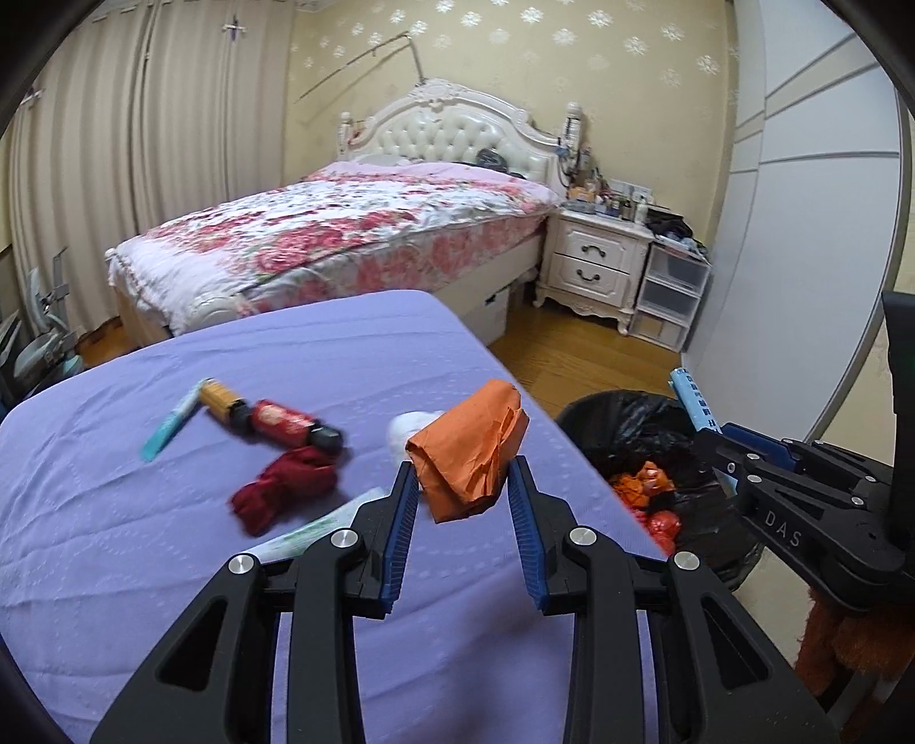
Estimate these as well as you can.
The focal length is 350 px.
[INFO] the teal tube near (172, 424) distance from lens (centimetres): 21.3
[INFO] width (the crumpled orange paper near (466, 450)) (centimetres): 3.3
[INFO] the white nightstand near (595, 264)/the floral cover near (343, 229) farther from lens: white nightstand
[INFO] farther from lens, the bin near (629, 418) or the crumpled orange paper near (466, 450): bin
